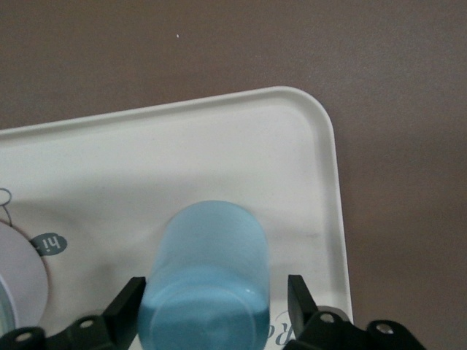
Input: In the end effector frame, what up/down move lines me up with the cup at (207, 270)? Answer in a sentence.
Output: The gripper-frame vertical offset from the gripper line to the cup at (207, 270) comes out to 2.8 cm up.
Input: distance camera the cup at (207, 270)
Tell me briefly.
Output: The cup at (207, 270) is at a depth of 11.8 cm.
